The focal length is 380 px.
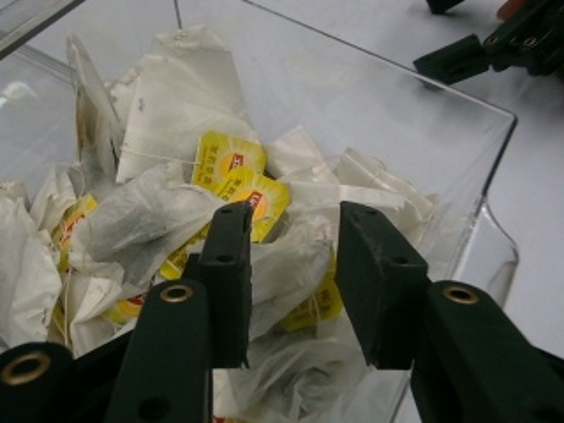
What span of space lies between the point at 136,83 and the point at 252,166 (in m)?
0.057

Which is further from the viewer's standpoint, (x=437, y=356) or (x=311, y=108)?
(x=311, y=108)

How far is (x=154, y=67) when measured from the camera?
0.496 feet

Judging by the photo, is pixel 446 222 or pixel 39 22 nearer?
pixel 39 22

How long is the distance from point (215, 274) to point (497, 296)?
17.1cm

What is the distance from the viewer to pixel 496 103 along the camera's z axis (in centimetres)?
26.1

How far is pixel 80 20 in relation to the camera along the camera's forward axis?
28.5cm

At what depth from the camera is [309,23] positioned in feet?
0.976

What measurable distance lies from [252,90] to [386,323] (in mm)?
214

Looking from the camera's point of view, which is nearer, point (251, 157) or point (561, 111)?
point (251, 157)

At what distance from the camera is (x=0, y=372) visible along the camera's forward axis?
51 mm

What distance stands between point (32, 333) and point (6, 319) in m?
0.016

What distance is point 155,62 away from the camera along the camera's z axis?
152 millimetres

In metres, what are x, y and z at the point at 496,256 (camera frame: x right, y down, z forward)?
(0.110, 0.023, 0.204)

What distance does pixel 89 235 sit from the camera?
0.414 ft

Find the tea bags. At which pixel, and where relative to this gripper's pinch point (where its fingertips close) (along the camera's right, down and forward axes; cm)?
(175, 140), offset (-4.5, -3.6, 3.7)

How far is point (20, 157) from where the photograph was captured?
21.9 cm

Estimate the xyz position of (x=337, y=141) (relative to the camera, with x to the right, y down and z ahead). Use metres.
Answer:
(0.034, -0.043, 0.241)
